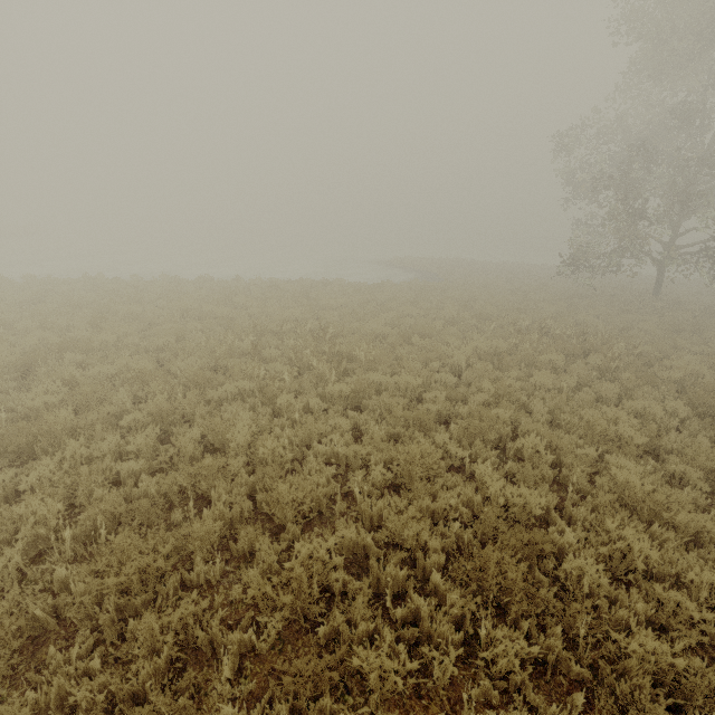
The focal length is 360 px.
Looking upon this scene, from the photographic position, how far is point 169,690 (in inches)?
119

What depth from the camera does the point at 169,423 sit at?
6.98m

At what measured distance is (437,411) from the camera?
7.81m

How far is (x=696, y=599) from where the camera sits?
408 cm

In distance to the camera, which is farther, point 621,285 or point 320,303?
point 621,285

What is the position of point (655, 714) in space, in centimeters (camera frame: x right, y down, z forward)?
(244, 293, 293)

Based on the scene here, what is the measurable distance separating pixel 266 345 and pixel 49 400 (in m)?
5.20

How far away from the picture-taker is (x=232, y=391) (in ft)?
26.1

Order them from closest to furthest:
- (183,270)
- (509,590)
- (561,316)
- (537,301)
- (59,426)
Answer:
(509,590) < (59,426) < (561,316) < (537,301) < (183,270)

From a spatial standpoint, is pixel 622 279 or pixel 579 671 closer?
pixel 579 671

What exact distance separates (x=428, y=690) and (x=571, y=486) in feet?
13.6

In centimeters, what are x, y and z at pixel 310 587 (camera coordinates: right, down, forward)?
(-55, 267, 416)

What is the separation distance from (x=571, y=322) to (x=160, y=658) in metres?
16.3

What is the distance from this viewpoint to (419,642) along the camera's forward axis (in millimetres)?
3717

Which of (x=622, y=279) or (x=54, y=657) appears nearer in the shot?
(x=54, y=657)

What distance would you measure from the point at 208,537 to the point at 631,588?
5.15 metres

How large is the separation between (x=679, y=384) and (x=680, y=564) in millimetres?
7823

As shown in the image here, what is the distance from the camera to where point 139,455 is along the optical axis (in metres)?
5.91

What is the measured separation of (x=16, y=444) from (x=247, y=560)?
14.3 ft

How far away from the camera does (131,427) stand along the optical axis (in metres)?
6.98

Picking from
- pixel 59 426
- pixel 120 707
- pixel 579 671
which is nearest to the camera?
pixel 120 707

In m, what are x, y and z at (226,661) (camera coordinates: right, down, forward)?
(-1.21, 2.80, 3.29)
